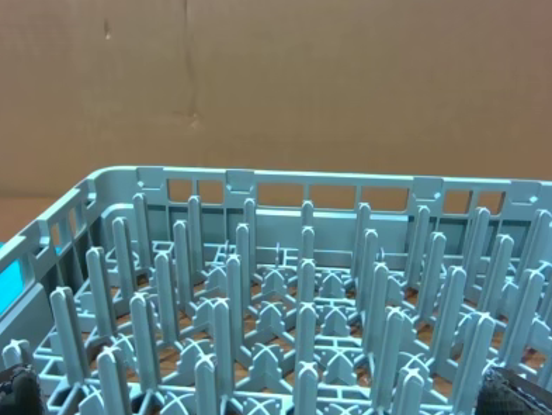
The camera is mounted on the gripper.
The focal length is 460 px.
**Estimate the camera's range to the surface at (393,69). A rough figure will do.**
About 55 cm

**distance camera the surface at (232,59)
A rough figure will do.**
About 56 cm

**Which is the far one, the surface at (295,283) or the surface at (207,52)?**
The surface at (207,52)

